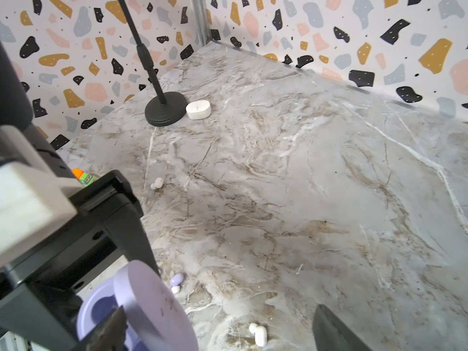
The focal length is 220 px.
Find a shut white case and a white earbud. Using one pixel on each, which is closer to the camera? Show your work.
Shut white case: at (198, 109), depth ≈ 51.7 cm
White earbud: at (259, 334), depth ≈ 27.7 cm
Comparison: 27.7 < 51.7
Closer to the camera: white earbud
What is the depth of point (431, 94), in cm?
43.6
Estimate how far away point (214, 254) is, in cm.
35.4
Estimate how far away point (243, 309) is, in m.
0.306
